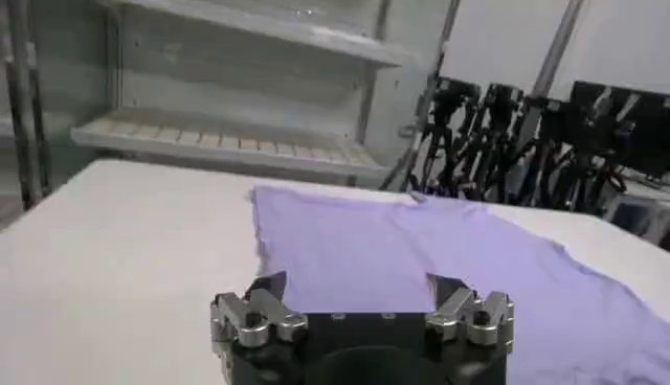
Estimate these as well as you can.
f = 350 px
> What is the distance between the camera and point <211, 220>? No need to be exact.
around 0.49 m
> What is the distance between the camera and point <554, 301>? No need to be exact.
around 0.47 m
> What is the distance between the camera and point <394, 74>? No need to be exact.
around 1.40 m
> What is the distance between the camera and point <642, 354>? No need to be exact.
around 0.40 m
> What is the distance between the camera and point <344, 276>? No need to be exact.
around 0.43 m
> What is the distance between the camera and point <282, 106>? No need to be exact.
around 1.35 m
